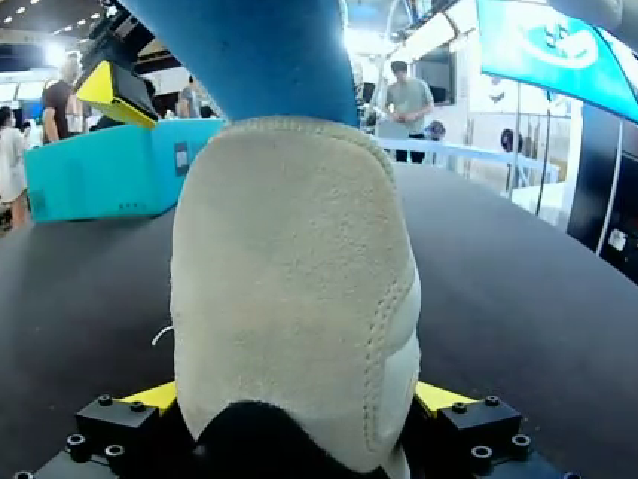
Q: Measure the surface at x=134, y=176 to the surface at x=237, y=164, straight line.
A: 41.2 cm
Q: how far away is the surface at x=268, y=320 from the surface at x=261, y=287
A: 0.7 cm
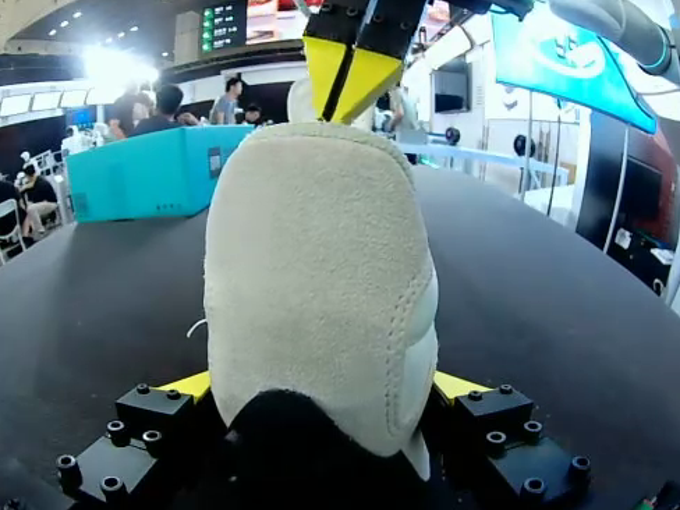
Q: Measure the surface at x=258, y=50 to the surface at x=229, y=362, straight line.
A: 663.8 cm
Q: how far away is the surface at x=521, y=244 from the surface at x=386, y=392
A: 36.6 cm
